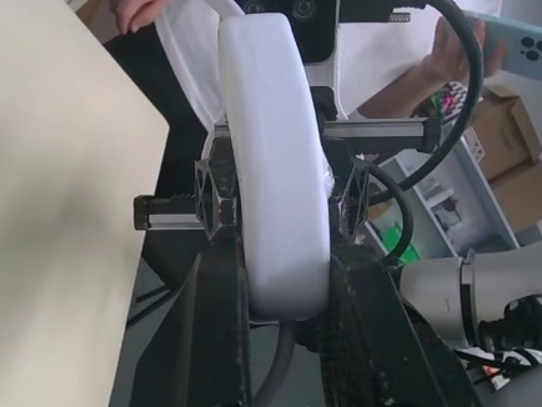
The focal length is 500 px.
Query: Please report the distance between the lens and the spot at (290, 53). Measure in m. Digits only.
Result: 0.093
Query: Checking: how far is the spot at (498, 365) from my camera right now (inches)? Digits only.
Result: 13.1
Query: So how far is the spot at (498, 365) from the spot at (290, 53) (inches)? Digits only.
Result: 12.3
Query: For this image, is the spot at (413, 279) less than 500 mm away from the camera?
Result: yes
